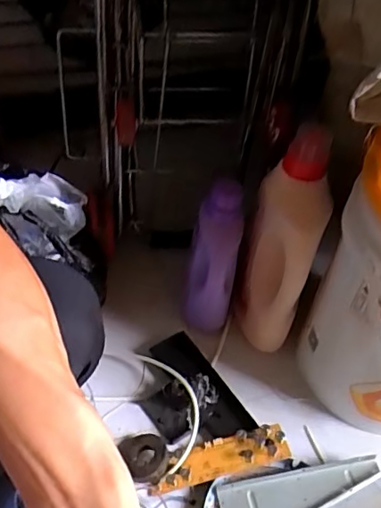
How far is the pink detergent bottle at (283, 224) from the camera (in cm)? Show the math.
Opposite edges: (323, 125), (250, 345)
Real size ~ 36.3 cm
Size in pixels = sqrt((323 - 250)**2 + (345 - 125)**2) = 232 px
Focal length ~ 530 px
Distance from the camera = focal length * real size / size in pixels = 530 * 36.3 / 232 = 82.9 cm
